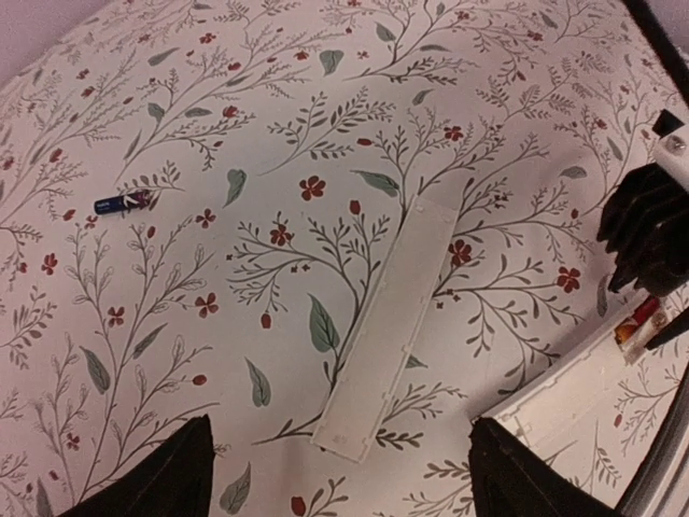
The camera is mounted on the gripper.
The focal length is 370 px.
Before the grasp: does the flat white cover strip fit within a 40 mm grip aperture?
Yes.
